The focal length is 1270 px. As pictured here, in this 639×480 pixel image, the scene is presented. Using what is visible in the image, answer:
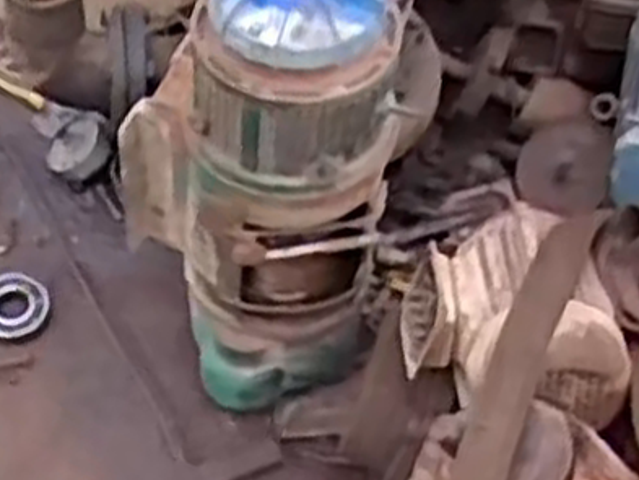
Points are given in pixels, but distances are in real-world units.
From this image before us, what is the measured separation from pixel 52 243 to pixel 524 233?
0.657 m

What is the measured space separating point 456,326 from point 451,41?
1.902 feet

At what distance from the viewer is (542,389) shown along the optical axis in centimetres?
123.3

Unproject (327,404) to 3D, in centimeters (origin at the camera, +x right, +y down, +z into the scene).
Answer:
(1.0, 20.1, 155.3)

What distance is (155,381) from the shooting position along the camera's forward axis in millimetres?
1604

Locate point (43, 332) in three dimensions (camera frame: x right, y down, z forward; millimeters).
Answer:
(-359, 120, 1619)

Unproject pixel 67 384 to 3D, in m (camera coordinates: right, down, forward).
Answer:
(-0.326, 0.188, 1.617)

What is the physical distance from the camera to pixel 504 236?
1.329 metres

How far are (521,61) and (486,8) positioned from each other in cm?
8.9

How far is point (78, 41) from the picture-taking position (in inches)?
63.29

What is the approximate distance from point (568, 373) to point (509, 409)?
80 mm

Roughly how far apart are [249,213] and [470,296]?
238 millimetres

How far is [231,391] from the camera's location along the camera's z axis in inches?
59.95

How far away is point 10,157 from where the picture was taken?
76.08 inches

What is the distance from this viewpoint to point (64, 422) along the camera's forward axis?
5.246ft

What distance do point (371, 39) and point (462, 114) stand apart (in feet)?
2.030

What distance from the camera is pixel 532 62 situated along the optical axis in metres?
1.753

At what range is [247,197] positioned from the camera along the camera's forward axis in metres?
1.302
